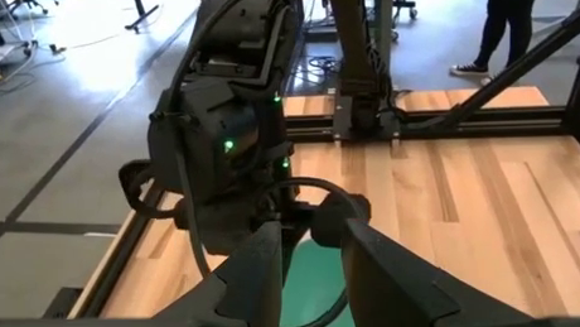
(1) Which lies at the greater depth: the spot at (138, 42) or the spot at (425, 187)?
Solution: the spot at (138, 42)
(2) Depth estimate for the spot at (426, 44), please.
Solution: 11.4 ft
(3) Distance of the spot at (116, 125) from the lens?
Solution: 9.6 ft
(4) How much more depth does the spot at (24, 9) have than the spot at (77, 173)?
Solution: 8.7 ft
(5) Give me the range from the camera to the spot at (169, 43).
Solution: 13.9 ft
